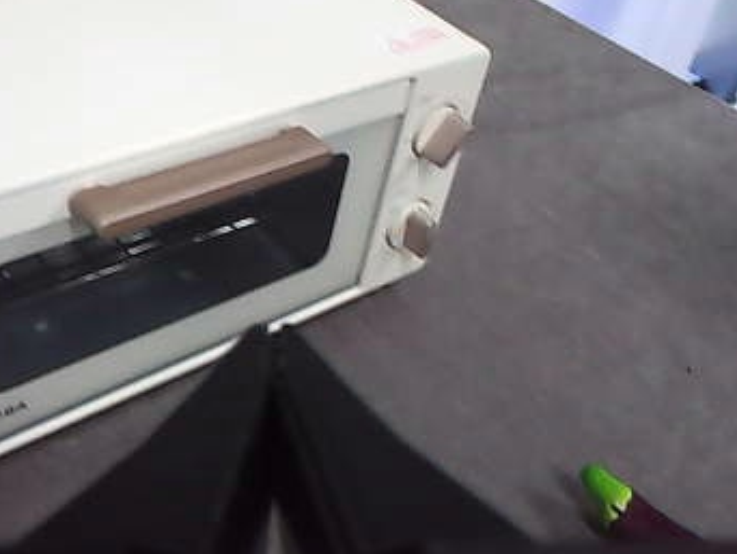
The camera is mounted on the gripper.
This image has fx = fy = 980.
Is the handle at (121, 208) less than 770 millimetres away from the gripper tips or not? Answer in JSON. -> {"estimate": true}
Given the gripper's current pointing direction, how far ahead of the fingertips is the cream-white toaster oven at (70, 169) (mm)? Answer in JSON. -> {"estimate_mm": 301}
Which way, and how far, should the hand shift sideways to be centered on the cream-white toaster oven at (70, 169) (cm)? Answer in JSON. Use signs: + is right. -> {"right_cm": -9.0}
